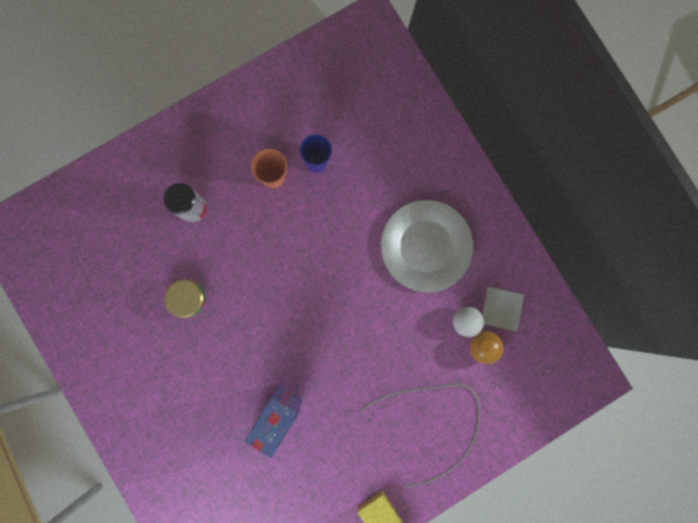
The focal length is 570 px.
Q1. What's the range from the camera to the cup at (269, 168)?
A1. 1.31 m

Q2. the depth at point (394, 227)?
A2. 1.30 m

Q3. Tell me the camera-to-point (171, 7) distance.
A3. 2.21 m

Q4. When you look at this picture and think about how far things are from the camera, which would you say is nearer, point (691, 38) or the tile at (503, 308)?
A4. the tile at (503, 308)

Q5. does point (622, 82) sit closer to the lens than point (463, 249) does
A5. yes

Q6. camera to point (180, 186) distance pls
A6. 1.18 m

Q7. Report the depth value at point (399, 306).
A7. 1.30 m

